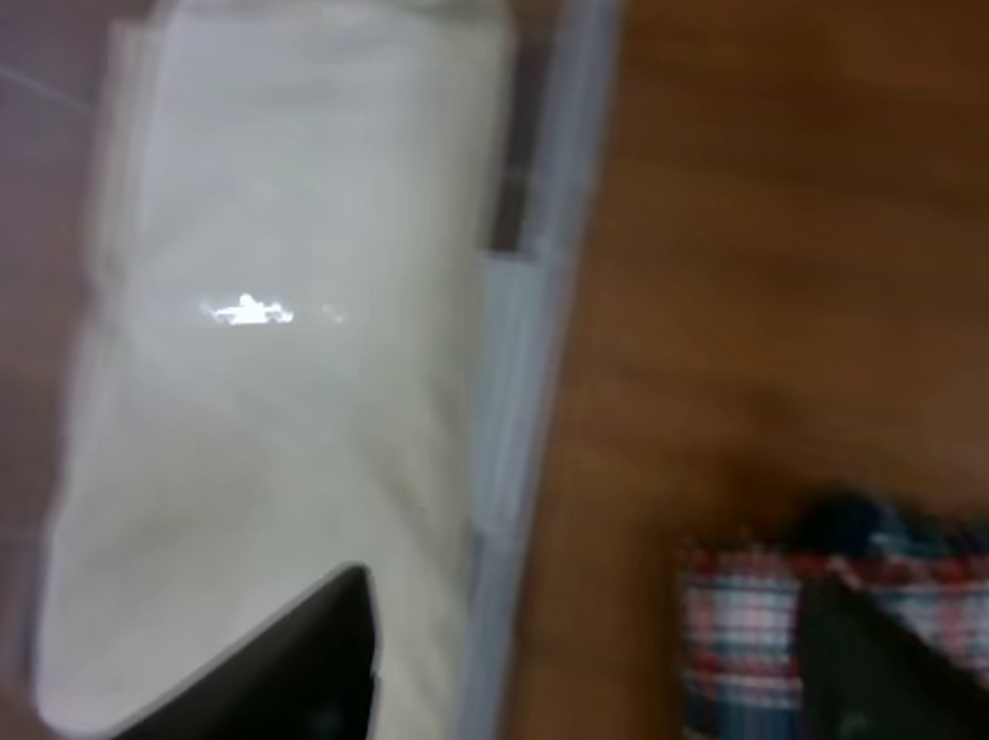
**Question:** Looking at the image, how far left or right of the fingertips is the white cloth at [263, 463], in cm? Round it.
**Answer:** 14 to the left

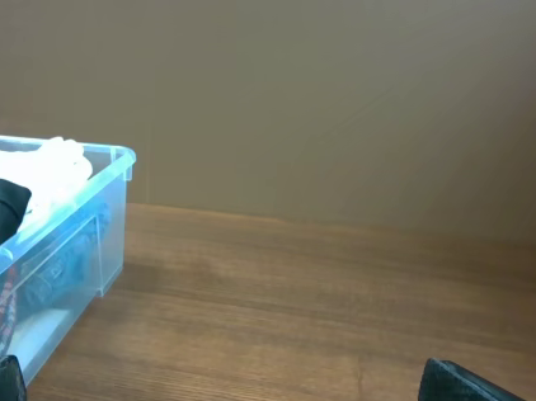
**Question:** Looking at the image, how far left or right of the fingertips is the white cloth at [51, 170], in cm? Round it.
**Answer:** 18 to the left

